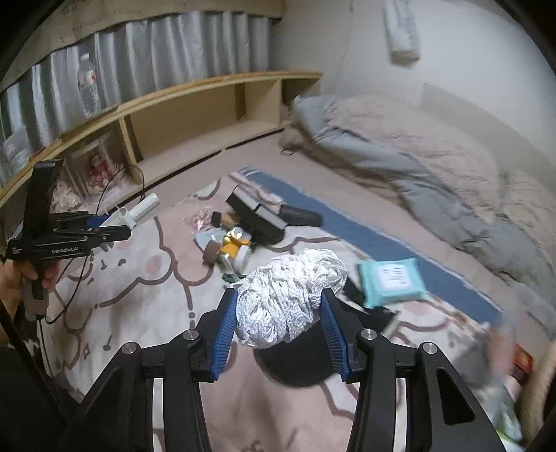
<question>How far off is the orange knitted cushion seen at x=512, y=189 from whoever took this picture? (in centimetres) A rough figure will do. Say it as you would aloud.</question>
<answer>orange knitted cushion not found</answer>
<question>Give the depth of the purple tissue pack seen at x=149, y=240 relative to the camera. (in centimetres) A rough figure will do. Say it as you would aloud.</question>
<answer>no purple tissue pack in this image</answer>
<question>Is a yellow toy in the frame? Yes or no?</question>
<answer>yes</answer>
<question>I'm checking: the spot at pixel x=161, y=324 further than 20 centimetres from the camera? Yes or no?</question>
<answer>yes</answer>
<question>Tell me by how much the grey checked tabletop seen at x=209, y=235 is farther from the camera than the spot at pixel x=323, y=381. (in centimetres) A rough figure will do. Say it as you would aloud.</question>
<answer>grey checked tabletop not visible</answer>
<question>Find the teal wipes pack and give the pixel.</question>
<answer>x=391, y=282</answer>
